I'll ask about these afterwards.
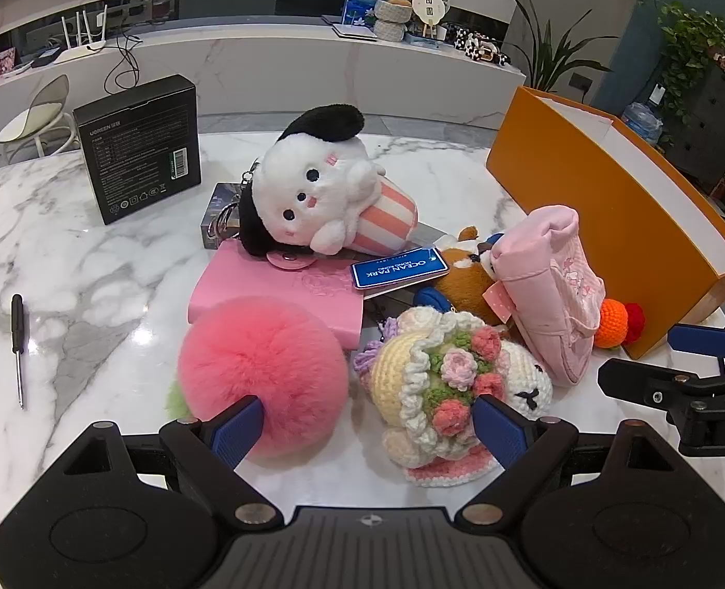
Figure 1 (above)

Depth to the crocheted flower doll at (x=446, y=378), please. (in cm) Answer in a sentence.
The camera's distance to the crocheted flower doll at (x=446, y=378) comes out to 15.5 cm.
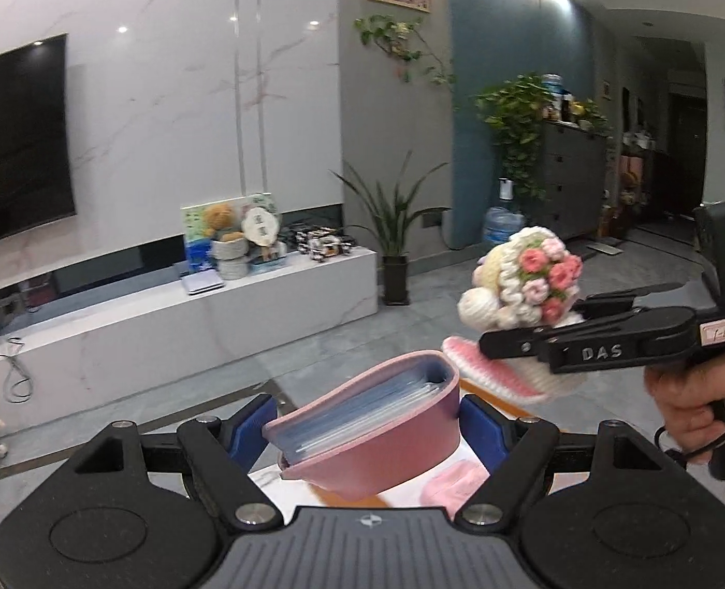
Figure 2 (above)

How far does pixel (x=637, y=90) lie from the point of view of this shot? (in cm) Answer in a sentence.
In this image, the depth of pixel (x=637, y=90) is roughly 347.3 cm.
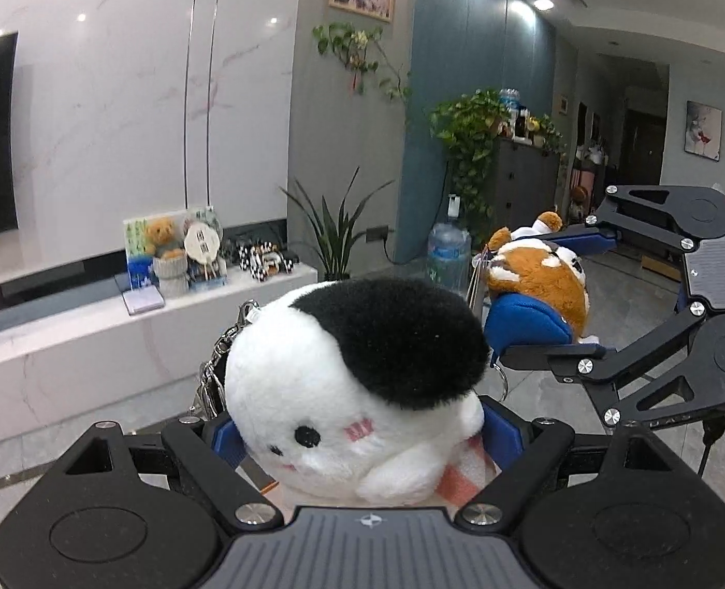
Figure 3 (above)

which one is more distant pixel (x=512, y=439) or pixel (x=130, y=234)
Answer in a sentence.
Seen from the camera, of pixel (x=512, y=439) and pixel (x=130, y=234) the further one is pixel (x=130, y=234).
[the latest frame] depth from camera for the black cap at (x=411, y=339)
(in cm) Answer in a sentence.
The distance between the lens and the black cap at (x=411, y=339) is 9.0 cm.
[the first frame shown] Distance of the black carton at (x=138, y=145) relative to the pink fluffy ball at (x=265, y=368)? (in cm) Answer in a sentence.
As the crow flies, the pink fluffy ball at (x=265, y=368) to the black carton at (x=138, y=145) is 22.9 cm.
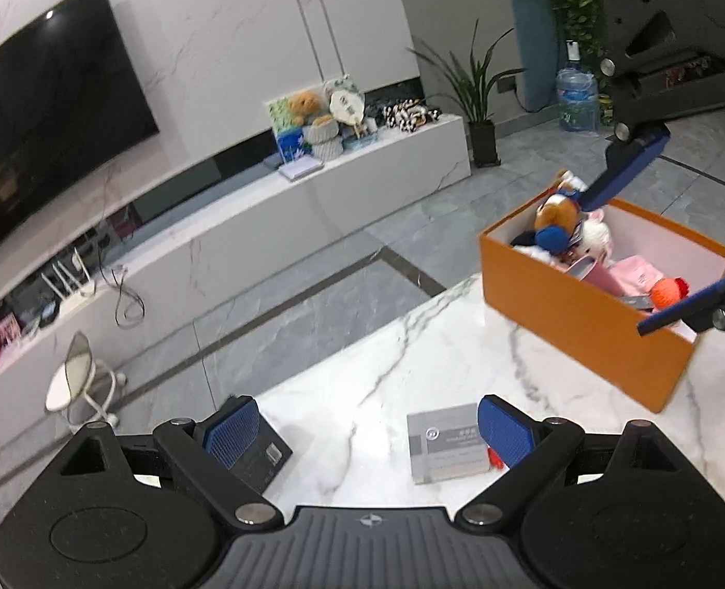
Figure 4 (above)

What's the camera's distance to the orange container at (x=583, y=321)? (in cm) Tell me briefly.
The depth of the orange container at (x=583, y=321) is 38.0 cm.
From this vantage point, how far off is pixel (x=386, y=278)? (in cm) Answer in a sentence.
Seen from the camera, pixel (x=386, y=278) lies at a depth of 131.4 cm.
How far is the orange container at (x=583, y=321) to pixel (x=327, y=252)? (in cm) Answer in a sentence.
Between the orange container at (x=583, y=321) and pixel (x=327, y=252), the distance is 123.9 cm.
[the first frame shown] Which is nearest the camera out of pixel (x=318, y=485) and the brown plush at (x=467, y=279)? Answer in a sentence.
Of pixel (x=318, y=485) and the brown plush at (x=467, y=279), the shallower in depth is pixel (x=318, y=485).
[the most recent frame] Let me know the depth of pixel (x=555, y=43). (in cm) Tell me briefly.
Looking through the camera, pixel (x=555, y=43) is about 188.2 cm away.
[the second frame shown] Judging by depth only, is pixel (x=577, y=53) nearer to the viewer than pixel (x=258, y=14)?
No.
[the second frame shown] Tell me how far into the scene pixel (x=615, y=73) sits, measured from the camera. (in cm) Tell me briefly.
Measured from the camera, pixel (x=615, y=73) is 310.3 cm away.
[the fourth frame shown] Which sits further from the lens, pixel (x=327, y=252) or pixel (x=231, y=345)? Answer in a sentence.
Measured from the camera, the farther of pixel (x=231, y=345) and pixel (x=327, y=252) is pixel (x=327, y=252).
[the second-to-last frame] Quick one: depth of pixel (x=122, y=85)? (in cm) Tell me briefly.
Pixel (x=122, y=85) appears at a camera distance of 107.2 cm.
